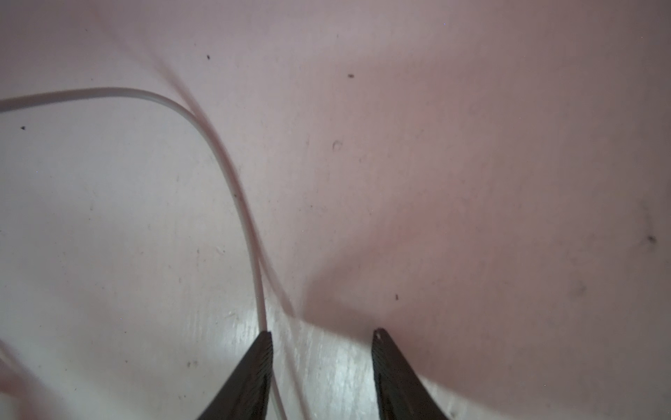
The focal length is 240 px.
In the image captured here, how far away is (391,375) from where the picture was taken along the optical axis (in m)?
0.069

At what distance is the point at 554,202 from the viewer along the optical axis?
0.075m

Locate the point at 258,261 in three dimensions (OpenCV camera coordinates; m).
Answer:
(-0.031, 0.024, 0.113)

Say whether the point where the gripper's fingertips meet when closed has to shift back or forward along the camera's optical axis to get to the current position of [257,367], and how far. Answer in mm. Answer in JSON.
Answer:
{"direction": "back", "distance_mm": 20}

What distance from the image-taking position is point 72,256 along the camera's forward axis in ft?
0.528

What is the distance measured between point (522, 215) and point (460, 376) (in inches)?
2.33

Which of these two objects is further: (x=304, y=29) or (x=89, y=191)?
(x=89, y=191)

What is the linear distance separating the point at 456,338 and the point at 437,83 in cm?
8.7

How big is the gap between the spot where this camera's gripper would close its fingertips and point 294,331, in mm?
19

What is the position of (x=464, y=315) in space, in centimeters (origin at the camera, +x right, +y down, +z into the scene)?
(5.2, 3.6, 8.6)

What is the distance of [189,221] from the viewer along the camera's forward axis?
0.125 m

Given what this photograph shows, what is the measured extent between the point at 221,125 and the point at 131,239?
89 millimetres

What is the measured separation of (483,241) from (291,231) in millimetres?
74

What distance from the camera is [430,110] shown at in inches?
3.32

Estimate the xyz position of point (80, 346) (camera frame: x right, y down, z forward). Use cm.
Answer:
(-17.1, 9.1, 16.6)

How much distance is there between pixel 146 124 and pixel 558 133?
18.1 centimetres

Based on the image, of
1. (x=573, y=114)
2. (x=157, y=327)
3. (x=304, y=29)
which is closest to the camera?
(x=573, y=114)

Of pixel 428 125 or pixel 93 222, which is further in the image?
pixel 93 222

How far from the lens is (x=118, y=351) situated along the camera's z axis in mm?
153

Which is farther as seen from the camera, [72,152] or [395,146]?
[72,152]

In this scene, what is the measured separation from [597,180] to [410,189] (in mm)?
53

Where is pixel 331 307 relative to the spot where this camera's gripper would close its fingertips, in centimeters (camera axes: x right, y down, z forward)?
(0.5, -1.0, 0.8)

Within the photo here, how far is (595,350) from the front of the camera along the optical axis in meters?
0.074

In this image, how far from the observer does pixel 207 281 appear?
0.124 m

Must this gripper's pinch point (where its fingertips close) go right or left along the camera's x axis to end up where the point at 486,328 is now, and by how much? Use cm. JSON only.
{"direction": "right", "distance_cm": 6.0}

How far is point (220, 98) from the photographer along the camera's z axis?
0.112 meters

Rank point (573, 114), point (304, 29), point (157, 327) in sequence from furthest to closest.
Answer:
point (157, 327) → point (304, 29) → point (573, 114)
